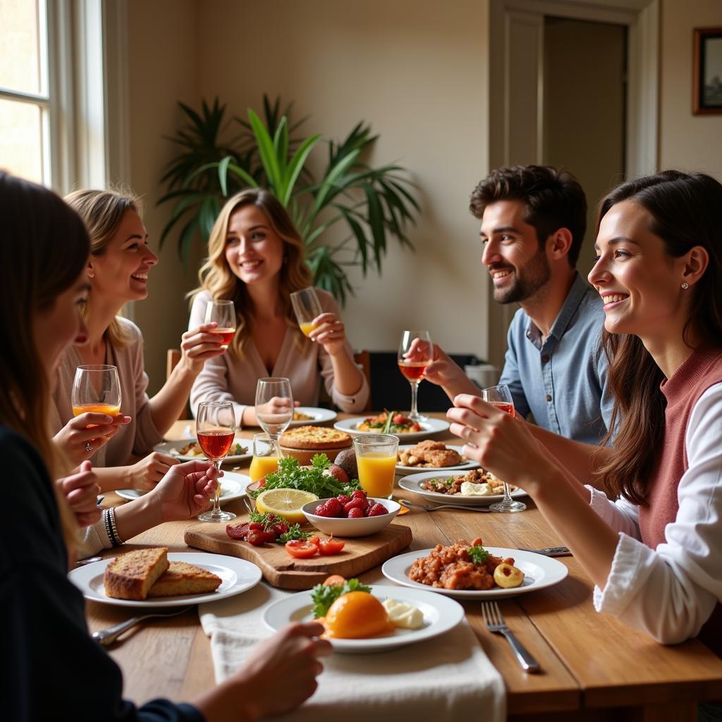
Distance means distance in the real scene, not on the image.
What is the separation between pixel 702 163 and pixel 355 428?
149 inches

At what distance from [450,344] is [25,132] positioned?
2681mm

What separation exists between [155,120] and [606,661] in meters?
3.87

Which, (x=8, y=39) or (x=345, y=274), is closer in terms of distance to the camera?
(x=8, y=39)

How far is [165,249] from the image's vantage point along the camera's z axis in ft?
15.1

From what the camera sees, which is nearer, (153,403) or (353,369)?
(153,403)

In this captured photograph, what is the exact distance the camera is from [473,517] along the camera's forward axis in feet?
5.99

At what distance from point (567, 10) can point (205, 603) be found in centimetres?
490

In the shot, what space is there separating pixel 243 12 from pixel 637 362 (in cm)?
394

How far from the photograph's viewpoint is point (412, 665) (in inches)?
43.8

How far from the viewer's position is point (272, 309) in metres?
3.53

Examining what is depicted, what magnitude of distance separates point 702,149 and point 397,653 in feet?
16.8

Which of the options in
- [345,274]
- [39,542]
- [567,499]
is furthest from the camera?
[345,274]

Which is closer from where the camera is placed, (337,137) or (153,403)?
(153,403)

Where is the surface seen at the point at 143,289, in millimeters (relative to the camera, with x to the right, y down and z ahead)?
(-660, -217, 2500)

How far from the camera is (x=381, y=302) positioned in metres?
5.04

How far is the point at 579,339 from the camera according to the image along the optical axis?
2662mm

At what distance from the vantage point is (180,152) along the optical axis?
15.2ft

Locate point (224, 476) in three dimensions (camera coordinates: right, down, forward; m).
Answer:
(-0.35, 0.29, 2.10)

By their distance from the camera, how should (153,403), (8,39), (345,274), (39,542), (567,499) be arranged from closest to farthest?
(39,542) → (567,499) → (153,403) → (8,39) → (345,274)

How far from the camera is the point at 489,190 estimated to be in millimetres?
2898

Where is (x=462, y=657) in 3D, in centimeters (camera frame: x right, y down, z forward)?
(14, 41, 113)

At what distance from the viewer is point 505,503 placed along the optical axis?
6.21ft
